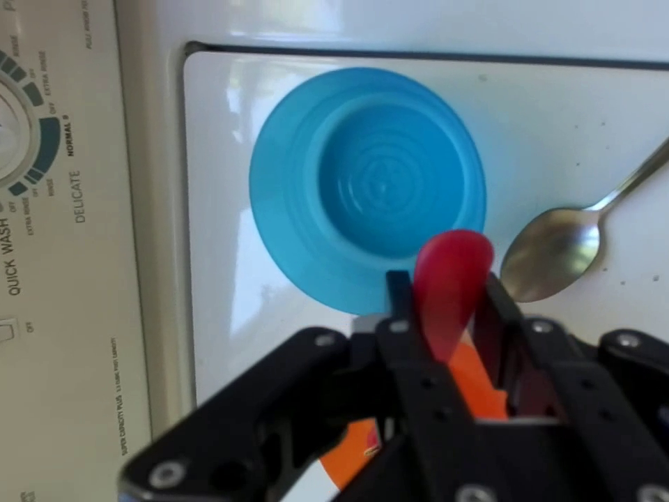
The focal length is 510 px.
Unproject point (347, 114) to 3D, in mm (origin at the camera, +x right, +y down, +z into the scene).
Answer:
(7, -71, 267)

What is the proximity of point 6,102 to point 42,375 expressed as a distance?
0.169 metres

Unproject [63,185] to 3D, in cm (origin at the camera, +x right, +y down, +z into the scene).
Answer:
(-16.1, -3.9, 30.7)

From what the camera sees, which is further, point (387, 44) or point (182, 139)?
point (182, 139)

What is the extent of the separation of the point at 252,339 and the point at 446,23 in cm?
23.2

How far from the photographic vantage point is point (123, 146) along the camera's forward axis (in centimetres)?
32.8

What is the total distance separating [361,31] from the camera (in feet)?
0.870

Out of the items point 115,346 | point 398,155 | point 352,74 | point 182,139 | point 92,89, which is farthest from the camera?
point 115,346

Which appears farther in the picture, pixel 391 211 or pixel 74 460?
pixel 74 460

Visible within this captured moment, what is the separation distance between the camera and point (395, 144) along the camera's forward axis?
26.7 cm

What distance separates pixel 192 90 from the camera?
320mm

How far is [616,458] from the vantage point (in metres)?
0.075

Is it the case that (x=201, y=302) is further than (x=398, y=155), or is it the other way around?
(x=201, y=302)

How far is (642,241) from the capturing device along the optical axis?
233mm

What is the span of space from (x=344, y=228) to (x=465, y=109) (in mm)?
91

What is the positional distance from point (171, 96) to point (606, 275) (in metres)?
0.271

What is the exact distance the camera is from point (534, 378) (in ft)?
0.355

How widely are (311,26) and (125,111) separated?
0.132 metres

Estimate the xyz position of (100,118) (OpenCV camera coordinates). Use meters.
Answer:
(-0.141, -0.080, 0.311)

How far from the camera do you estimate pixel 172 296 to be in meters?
0.371

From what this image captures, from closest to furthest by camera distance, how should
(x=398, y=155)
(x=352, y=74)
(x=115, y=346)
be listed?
(x=352, y=74) → (x=398, y=155) → (x=115, y=346)

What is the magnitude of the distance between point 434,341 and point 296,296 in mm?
173

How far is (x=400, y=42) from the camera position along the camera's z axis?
0.258m
